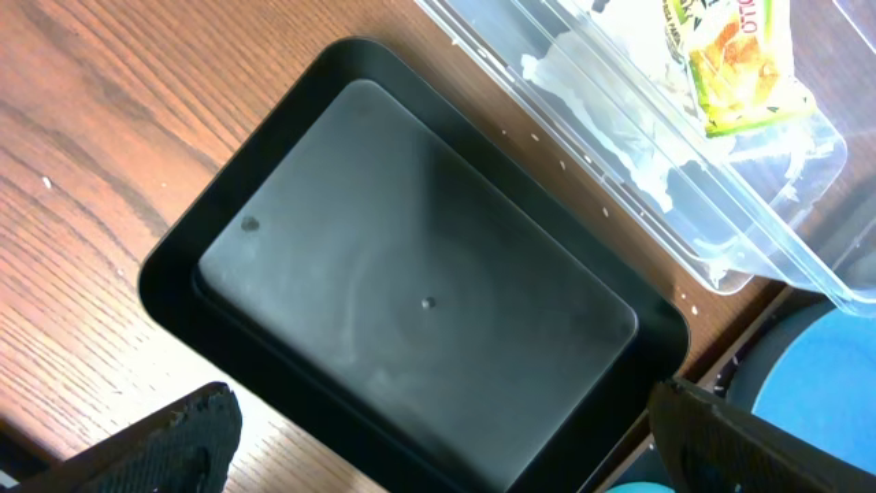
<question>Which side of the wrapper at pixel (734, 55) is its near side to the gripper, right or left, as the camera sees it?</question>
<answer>left</answer>
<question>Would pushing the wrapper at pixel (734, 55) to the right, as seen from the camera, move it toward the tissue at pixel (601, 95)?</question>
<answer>no</answer>
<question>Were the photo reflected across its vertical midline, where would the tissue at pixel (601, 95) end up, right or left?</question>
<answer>left</answer>
